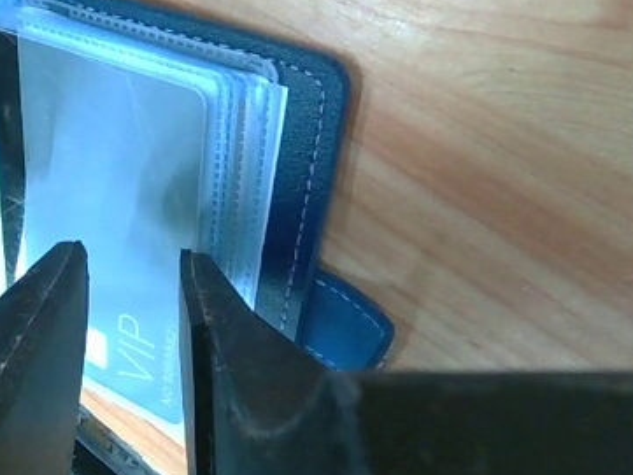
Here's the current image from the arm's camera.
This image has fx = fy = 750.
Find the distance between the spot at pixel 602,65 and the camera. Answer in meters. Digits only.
0.107
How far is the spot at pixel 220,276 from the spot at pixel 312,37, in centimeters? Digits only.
4.3
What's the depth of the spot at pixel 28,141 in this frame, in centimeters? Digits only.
15.8
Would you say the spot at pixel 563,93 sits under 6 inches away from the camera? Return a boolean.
true
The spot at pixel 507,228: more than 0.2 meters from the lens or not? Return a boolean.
false
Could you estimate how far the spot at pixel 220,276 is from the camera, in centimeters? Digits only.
12.6
